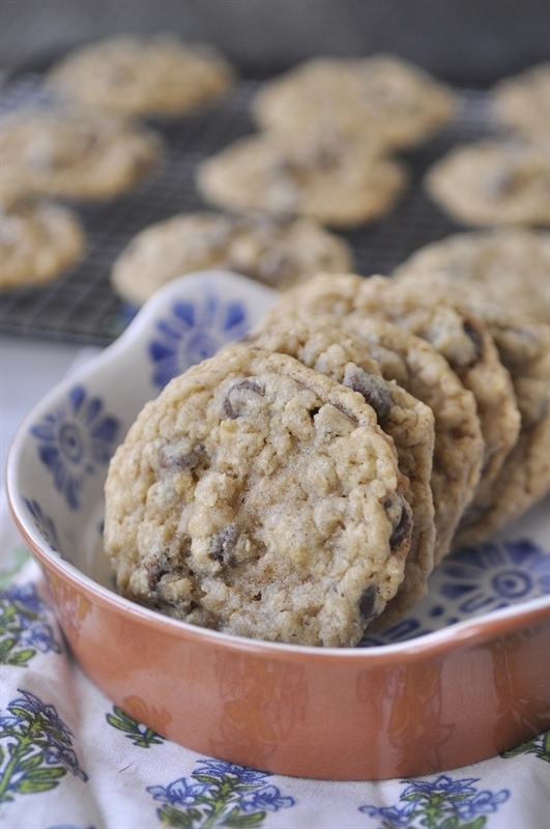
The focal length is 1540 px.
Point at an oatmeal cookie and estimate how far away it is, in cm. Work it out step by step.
Position in the image: (259, 504)
Edges: (126, 437), (402, 574)
Apparent span = √((402 - 126)² + (574 - 437)²) = 308 px
True span ≈ 6.7 cm
Depth = focal length × true span / apparent span = 1540 × 6.7 / 308 = 33.5 cm
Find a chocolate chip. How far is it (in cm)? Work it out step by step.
Position in the image: (370, 390)
Edges: (347, 367), (389, 409)
Apparent span = √((389 - 347)² + (409 - 367)²) = 59 px
True span ≈ 1.3 cm
Depth = focal length × true span / apparent span = 1540 × 1.3 / 59 = 33.9 cm
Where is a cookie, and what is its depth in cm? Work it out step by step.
Position in the image: (389, 418)
Edges: (321, 321), (424, 592)
Apparent span = √((424 - 321)² + (592 - 321)²) = 290 px
True span ≈ 6.5 cm
Depth = focal length × true span / apparent span = 1540 × 6.5 / 290 = 34.5 cm
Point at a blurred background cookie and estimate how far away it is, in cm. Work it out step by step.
Position in the image: (227, 251)
Edges: (115, 261), (347, 245)
Apparent span = √((347 - 115)² + (261 - 245)²) = 233 px
True span ≈ 8.8 cm
Depth = focal length × true span / apparent span = 1540 × 8.8 / 233 = 58.2 cm
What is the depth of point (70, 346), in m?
0.54
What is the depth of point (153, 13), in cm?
80.4
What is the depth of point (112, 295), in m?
0.57
